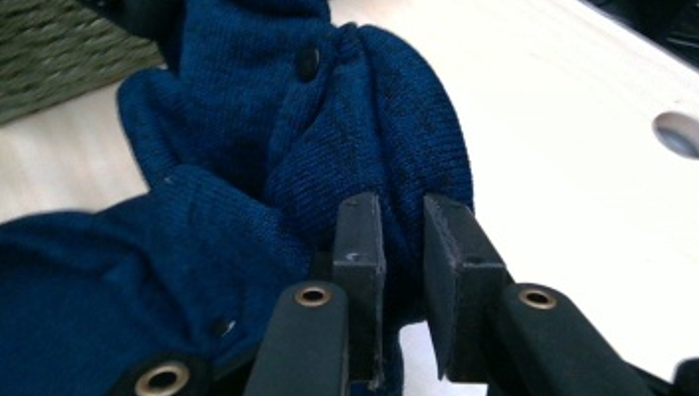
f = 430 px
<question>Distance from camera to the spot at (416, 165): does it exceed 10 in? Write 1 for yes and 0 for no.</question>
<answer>0</answer>
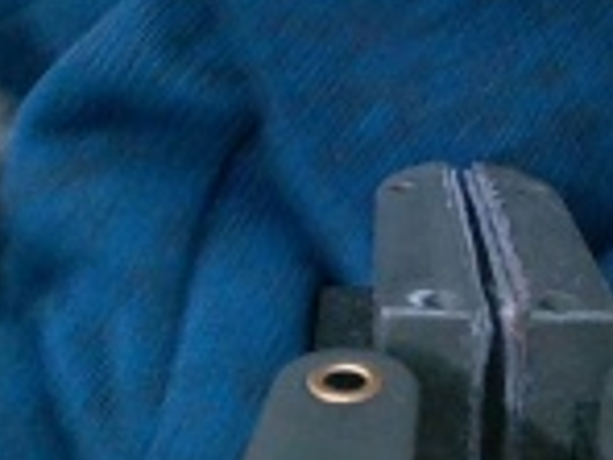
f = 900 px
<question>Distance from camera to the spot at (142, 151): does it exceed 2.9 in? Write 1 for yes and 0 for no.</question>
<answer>1</answer>
